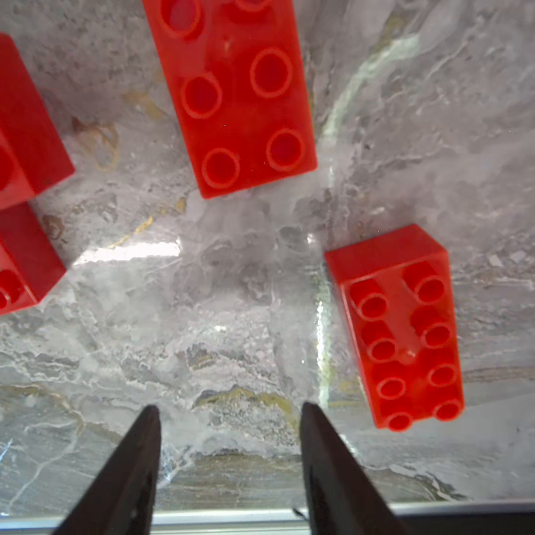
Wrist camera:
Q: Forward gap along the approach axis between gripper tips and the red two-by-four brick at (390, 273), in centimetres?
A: 2.0 centimetres
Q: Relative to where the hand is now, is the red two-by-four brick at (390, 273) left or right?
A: right
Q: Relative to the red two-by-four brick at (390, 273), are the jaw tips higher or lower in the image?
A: lower
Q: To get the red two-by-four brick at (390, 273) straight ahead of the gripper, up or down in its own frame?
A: up
